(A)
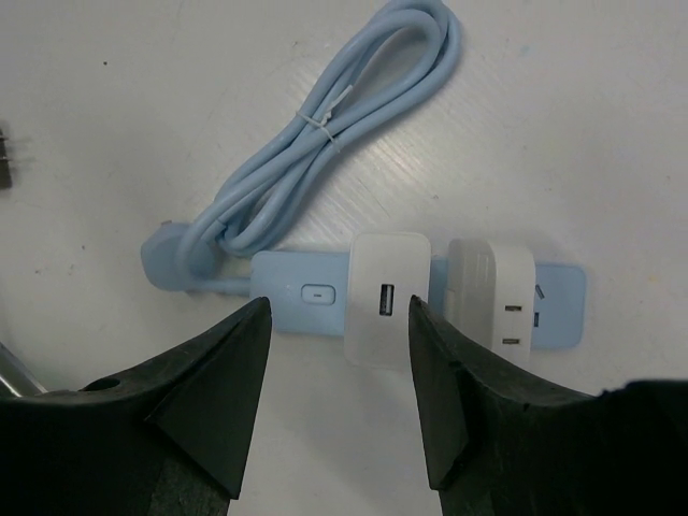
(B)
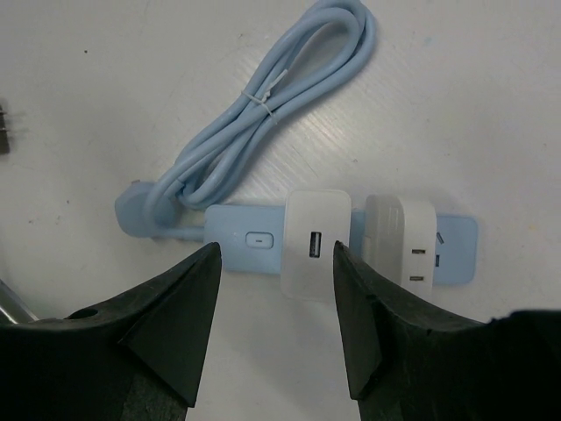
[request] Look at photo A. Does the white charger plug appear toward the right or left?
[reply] Right
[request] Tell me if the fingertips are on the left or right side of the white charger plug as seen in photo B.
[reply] Left
